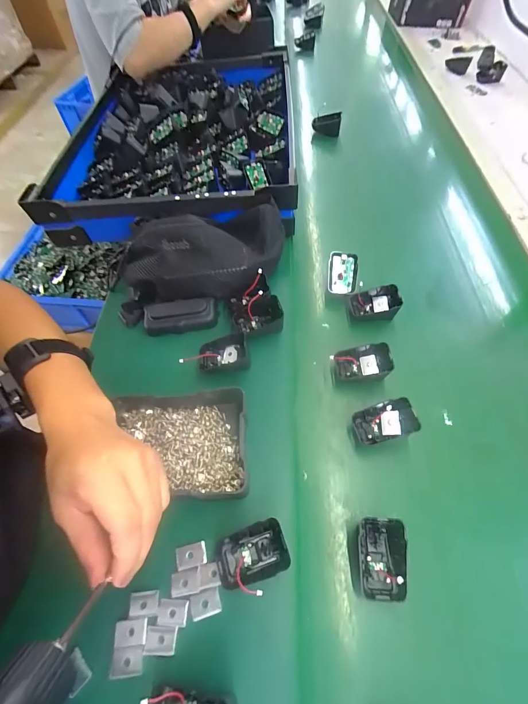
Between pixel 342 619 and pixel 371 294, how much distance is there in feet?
1.301

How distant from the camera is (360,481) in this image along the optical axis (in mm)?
379

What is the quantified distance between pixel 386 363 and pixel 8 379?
41.2 centimetres

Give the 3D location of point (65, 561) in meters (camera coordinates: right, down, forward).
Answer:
(-0.193, 0.204, 0.320)

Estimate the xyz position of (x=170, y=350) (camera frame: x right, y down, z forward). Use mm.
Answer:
(-134, -2, 475)

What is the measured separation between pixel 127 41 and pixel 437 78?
85.8 cm

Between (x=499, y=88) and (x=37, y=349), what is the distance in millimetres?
1241

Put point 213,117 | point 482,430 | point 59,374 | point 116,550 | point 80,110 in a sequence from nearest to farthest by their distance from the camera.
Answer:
point 116,550
point 59,374
point 482,430
point 213,117
point 80,110

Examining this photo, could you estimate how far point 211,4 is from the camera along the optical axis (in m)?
0.774

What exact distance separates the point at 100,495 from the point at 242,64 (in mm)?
1070

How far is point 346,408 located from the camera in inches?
16.75

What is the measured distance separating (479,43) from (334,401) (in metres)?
1.314

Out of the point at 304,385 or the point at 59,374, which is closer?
the point at 59,374

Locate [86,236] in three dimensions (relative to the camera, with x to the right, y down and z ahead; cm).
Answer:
(-31.6, -20.6, 58.7)

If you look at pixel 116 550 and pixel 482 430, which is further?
pixel 482 430

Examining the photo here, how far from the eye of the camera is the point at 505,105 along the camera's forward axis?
845mm

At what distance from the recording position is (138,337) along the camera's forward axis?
1.603 feet

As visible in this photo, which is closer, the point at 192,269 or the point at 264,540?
the point at 264,540

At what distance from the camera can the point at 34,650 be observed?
0.156 metres

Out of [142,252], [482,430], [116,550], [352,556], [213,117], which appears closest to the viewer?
[116,550]

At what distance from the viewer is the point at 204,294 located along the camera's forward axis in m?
0.491

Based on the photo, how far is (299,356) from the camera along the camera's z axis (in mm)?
469

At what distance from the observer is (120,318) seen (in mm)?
504
